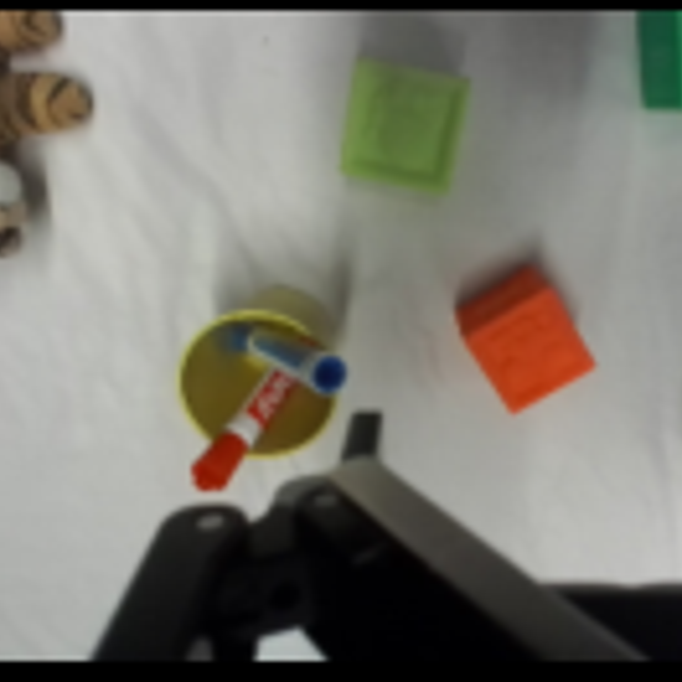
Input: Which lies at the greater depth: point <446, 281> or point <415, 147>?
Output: point <446, 281>
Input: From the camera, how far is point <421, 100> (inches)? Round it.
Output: approx. 12 in
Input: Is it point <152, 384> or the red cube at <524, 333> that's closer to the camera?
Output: the red cube at <524, 333>
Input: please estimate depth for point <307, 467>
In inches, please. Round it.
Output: approx. 17 in
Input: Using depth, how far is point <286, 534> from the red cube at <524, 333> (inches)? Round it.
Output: approx. 10 in
